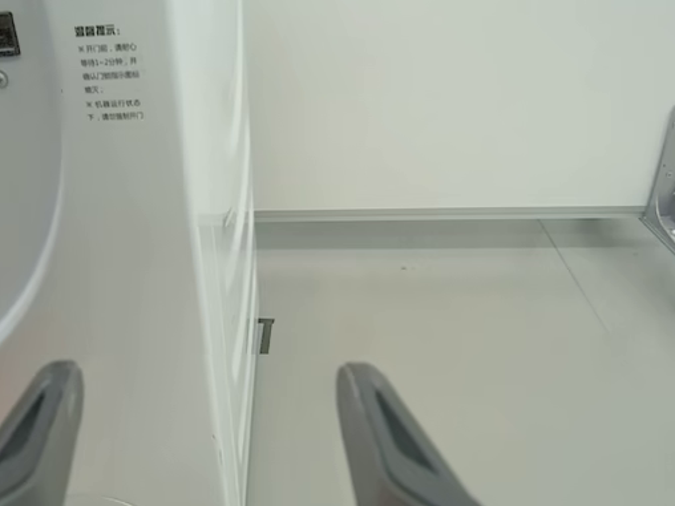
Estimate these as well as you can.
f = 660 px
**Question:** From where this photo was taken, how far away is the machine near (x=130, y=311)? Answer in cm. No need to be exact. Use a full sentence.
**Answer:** The machine near (x=130, y=311) lies at roughly 38 centimetres from the camera.

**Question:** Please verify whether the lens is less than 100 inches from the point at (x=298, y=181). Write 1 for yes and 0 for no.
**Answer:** 1

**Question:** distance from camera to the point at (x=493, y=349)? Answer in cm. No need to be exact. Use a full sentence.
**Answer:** The camera sees the point at (x=493, y=349) at a depth of 90 centimetres.

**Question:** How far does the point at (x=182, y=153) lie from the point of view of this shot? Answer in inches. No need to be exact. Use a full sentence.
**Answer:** In camera coordinates, the point at (x=182, y=153) has a depth of 13 inches.

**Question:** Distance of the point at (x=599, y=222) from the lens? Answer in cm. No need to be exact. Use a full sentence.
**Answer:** From the viewpoint of this photo, the point at (x=599, y=222) is 123 centimetres away.

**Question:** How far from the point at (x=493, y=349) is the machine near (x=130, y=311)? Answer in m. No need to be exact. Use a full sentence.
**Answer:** The Euclidean distance from the machine near (x=130, y=311) to the point at (x=493, y=349) measures 0.61 metres.

